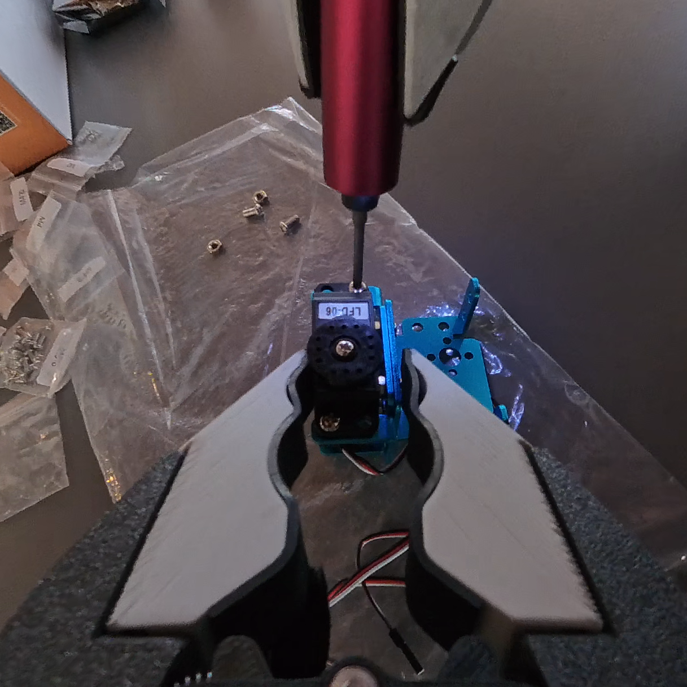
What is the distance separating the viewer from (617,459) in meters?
0.142

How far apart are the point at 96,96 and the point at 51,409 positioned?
0.724 ft

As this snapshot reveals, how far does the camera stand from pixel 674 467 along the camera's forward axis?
0.136 meters

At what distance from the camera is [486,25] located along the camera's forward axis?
25.3cm

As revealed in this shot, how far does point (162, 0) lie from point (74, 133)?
115mm

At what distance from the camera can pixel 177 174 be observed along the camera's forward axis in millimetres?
269

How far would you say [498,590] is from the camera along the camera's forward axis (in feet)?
0.202

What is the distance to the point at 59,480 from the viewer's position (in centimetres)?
20.0

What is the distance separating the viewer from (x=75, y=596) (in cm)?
6.3

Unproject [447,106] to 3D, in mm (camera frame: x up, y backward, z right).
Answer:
(111, -235, 51)

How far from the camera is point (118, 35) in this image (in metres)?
0.355

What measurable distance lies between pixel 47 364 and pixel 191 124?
6.22 inches

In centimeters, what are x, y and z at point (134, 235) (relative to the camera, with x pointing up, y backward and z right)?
(5.3, -25.4, -10.9)

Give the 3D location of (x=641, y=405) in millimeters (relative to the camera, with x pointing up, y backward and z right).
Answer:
(-22, -148, 101)

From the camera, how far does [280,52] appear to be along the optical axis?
0.960 ft
